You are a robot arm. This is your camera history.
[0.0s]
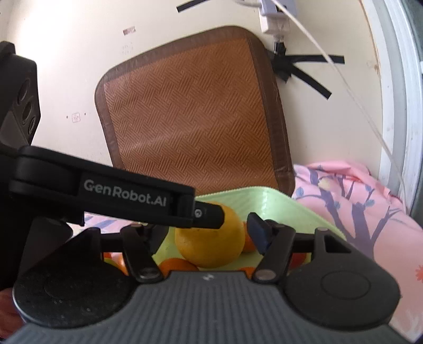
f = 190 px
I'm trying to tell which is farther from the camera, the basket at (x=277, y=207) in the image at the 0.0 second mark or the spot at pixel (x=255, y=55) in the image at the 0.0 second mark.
spot at pixel (x=255, y=55) in the image at the 0.0 second mark

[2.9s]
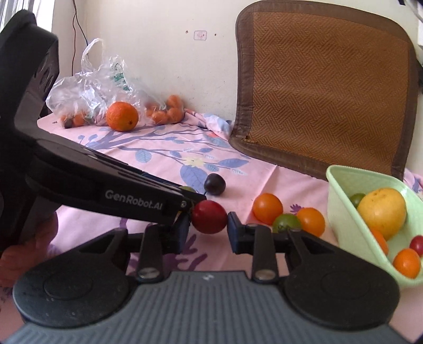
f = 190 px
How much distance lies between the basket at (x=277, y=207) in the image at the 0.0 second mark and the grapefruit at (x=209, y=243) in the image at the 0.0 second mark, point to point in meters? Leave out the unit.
0.119

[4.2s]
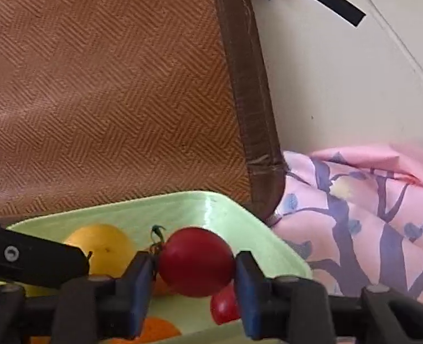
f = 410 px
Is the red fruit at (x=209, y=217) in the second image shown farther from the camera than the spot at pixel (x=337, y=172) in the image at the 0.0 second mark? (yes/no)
no

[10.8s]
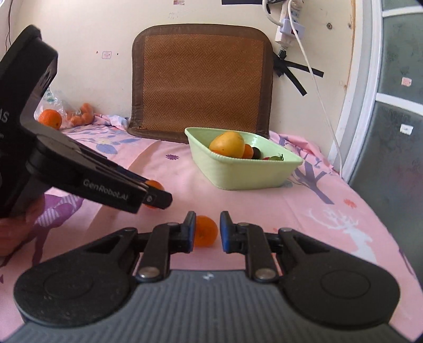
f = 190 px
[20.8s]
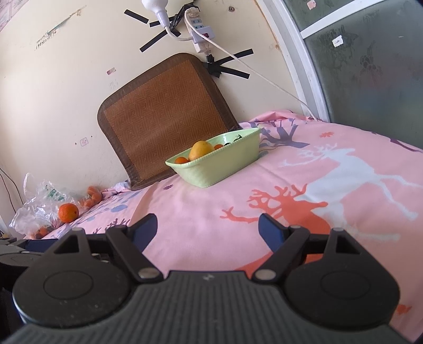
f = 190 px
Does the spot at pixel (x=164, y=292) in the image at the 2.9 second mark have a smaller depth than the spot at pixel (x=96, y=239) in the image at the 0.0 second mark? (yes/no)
yes

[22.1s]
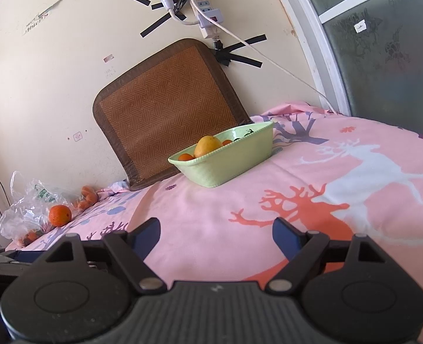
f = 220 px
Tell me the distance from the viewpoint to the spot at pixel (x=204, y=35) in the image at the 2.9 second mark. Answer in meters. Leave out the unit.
0.374

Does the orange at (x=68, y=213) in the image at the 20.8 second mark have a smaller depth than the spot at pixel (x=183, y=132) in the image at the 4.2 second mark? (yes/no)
no

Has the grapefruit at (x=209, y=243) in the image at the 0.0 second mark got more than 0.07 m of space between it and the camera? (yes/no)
yes

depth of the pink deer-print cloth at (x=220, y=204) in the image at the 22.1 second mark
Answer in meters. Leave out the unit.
0.275

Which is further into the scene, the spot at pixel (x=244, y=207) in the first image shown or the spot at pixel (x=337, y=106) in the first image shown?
spot at pixel (x=337, y=106) in the first image shown

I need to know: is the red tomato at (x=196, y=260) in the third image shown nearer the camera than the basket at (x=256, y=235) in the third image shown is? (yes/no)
yes

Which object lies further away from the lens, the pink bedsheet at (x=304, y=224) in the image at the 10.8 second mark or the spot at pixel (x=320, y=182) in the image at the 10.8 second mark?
spot at pixel (x=320, y=182) in the image at the 10.8 second mark

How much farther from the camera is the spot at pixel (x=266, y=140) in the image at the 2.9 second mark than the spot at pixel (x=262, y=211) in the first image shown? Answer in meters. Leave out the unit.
0.131

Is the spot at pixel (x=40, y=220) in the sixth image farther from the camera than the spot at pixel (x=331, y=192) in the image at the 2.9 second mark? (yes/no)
yes

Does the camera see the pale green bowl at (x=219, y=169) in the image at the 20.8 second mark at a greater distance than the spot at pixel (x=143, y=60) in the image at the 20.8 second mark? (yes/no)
no

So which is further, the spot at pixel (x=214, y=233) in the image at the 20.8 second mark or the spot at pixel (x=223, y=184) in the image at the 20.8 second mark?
spot at pixel (x=223, y=184) in the image at the 20.8 second mark

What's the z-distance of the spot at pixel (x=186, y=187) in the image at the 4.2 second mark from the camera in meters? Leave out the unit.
0.426

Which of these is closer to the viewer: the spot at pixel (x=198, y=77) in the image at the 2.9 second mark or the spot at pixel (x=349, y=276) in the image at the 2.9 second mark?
spot at pixel (x=349, y=276) in the image at the 2.9 second mark

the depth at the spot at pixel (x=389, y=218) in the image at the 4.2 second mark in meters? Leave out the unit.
0.370

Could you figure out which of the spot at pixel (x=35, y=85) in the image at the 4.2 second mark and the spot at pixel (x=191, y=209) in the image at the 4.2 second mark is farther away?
spot at pixel (x=35, y=85) in the image at the 4.2 second mark

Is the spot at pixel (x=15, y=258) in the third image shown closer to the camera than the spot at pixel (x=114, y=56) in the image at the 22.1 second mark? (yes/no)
yes

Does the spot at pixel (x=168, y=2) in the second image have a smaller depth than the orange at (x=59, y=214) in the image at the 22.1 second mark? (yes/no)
yes

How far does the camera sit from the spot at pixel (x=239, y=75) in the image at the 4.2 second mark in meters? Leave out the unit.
0.395

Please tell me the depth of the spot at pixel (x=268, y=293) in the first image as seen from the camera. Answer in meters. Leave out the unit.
0.046

